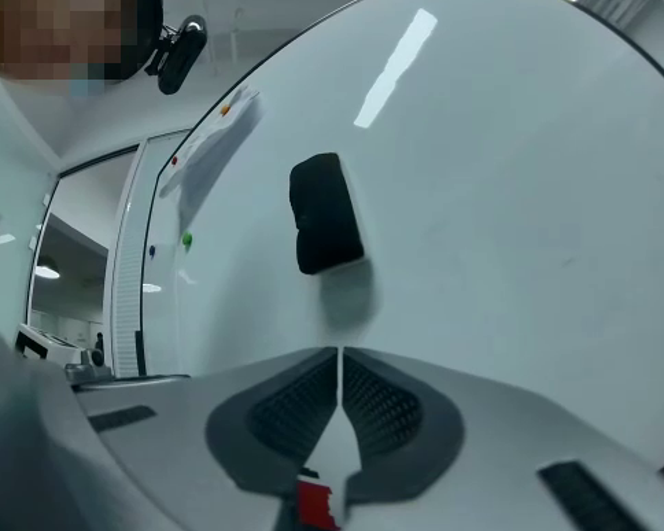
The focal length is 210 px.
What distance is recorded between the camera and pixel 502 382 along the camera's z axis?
0.115 m

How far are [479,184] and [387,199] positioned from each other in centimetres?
8.0

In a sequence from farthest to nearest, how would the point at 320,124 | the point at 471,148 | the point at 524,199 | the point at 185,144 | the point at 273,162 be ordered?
the point at 185,144
the point at 273,162
the point at 320,124
the point at 471,148
the point at 524,199

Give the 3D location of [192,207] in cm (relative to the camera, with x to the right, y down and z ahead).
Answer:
(-29.5, -11.6, 38.2)

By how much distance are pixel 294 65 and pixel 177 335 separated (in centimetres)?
57.6

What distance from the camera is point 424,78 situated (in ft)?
0.554

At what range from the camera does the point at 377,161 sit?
0.186 meters

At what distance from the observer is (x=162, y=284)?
417 millimetres

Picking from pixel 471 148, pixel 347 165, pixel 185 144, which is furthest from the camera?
pixel 185 144

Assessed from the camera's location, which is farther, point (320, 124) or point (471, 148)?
point (320, 124)

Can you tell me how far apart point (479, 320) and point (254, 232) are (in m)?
0.260

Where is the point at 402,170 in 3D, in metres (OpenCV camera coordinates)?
(0.065, -0.087, 0.173)

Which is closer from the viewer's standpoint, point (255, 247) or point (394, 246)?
point (394, 246)

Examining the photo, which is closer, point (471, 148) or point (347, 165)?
point (471, 148)

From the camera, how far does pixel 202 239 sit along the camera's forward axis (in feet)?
1.097

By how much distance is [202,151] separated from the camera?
13.09 inches

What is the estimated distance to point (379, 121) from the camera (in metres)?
0.191

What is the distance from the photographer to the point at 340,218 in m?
0.159

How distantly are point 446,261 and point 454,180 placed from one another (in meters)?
0.069

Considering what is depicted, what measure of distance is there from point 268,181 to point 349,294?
7.51 inches

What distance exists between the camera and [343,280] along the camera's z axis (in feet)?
0.620

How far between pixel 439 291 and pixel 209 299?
312mm

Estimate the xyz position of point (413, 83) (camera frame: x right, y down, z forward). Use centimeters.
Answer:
(9.3, -20.7, 17.5)
